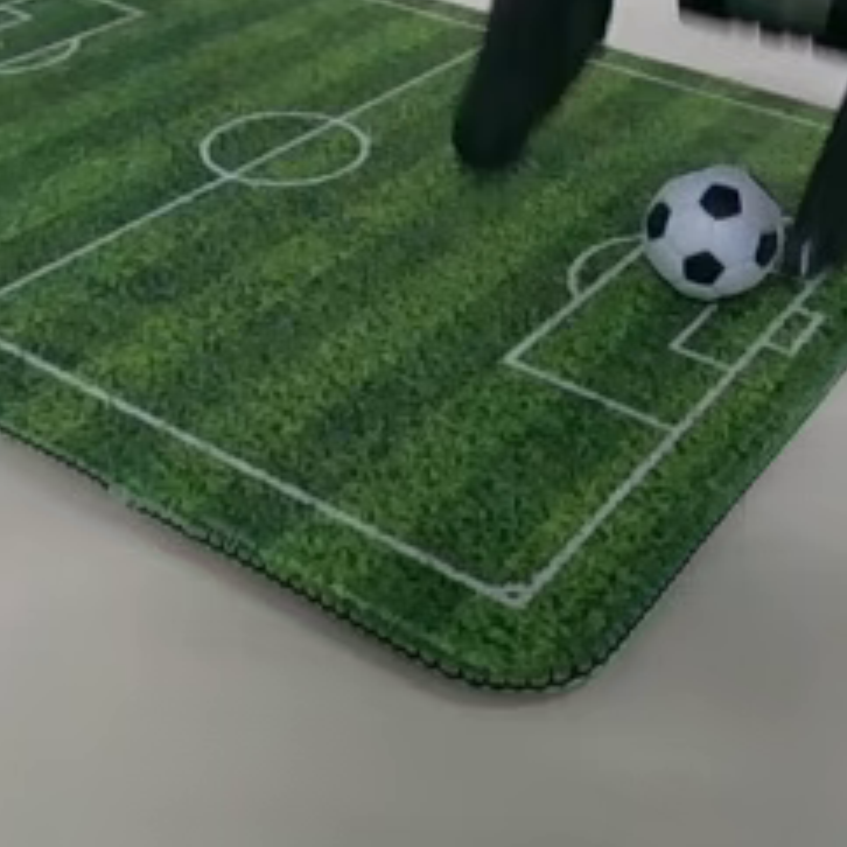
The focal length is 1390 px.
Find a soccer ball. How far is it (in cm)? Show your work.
Position in the image: (712, 229)
Edge pixels: (665, 185), (761, 282)
Span in the image = sqrt((761 - 665)^2 + (282 - 185)^2) = 136 px
Physical span ≈ 2.4 cm
Distance from the camera = focal length * physical span / span in the image = 1390 * 2.4 / 136 = 24.5 cm
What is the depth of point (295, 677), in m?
0.17
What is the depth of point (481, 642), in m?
0.17
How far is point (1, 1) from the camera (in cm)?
35.4
